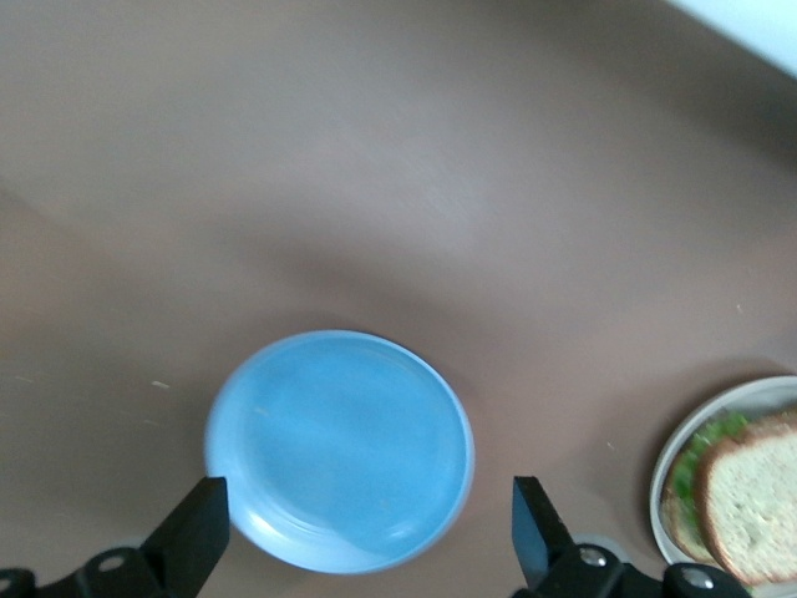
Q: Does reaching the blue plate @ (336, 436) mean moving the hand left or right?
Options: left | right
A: left
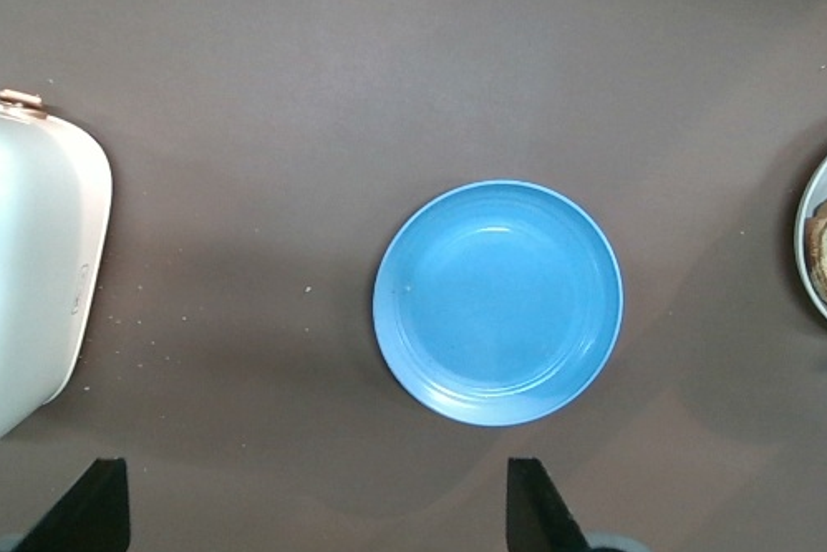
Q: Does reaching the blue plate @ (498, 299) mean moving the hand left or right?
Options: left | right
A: right
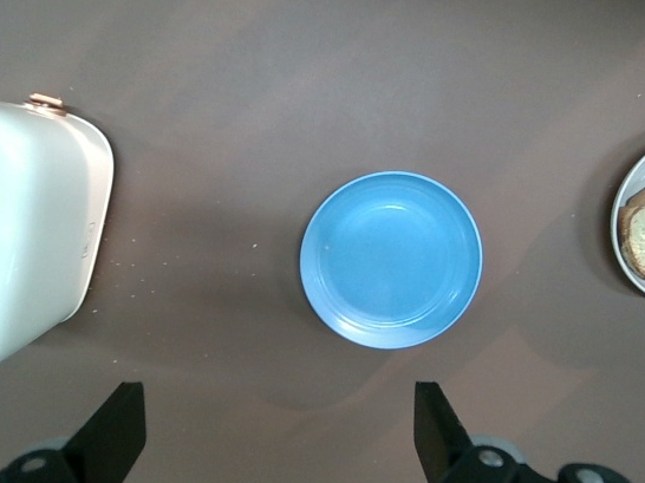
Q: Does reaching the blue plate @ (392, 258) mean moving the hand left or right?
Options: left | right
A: right
